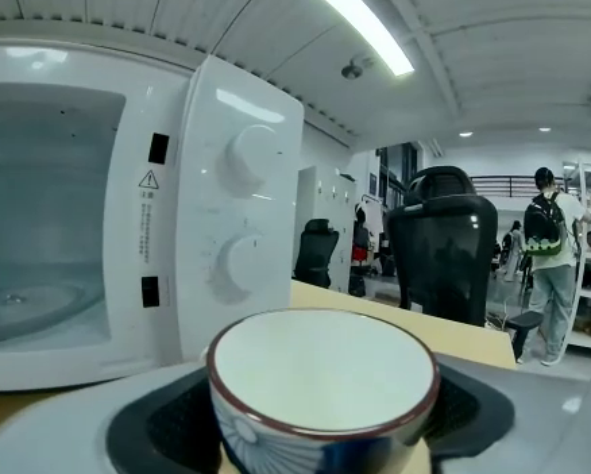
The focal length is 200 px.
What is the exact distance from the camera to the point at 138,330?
4.55 inches

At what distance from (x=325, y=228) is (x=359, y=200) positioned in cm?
169.5

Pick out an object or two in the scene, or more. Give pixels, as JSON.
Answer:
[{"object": "cup", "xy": [323, 384]}]

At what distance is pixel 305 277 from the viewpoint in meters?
1.93

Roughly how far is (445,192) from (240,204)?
2.365ft

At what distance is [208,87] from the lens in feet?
0.40

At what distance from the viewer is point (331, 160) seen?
3.25 meters

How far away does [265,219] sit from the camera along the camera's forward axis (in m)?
0.15

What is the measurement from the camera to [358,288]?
124.37 inches

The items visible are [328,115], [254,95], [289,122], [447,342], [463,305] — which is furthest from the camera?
[328,115]

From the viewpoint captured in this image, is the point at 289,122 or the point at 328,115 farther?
the point at 328,115

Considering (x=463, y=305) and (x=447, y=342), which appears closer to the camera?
(x=447, y=342)

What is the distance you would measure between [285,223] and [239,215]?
0.129 feet

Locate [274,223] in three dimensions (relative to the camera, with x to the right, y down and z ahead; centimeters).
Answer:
(-1.6, -1.0, 15.6)

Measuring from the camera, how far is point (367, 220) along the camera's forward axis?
3.51 m

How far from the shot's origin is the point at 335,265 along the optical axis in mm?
2772

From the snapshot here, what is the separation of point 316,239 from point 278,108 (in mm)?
1987

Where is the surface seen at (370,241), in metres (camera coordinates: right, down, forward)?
(1.353, 0.057, 3.542)
